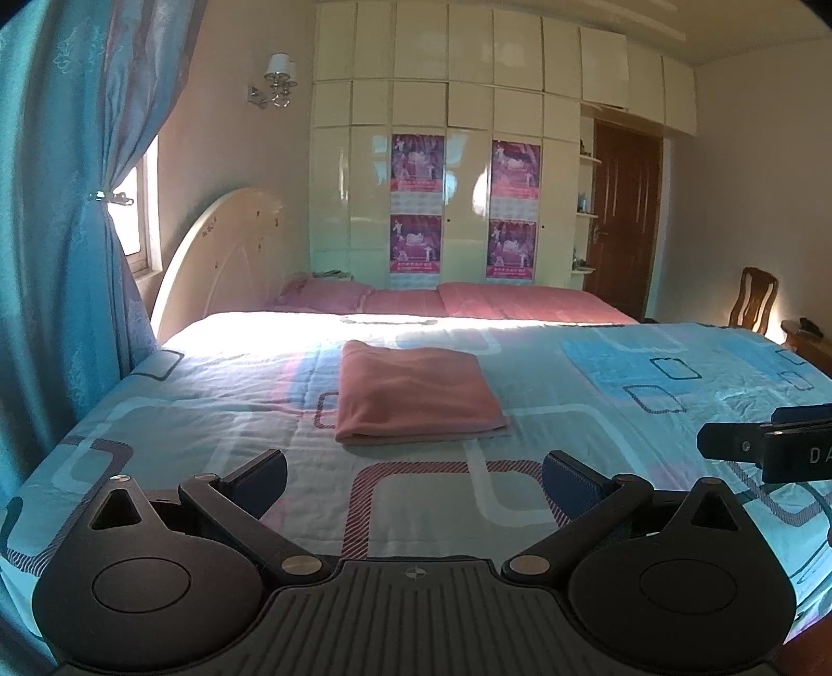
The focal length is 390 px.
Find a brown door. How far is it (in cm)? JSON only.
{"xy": [626, 223], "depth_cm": 320.1}
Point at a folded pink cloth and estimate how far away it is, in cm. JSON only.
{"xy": [411, 395], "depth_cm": 57.9}
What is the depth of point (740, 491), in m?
0.378
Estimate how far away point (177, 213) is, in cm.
102.1
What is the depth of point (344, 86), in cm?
222.0
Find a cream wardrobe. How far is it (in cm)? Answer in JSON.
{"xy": [468, 171], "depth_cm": 257.1}
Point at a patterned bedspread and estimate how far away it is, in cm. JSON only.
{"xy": [598, 395], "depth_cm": 66.3}
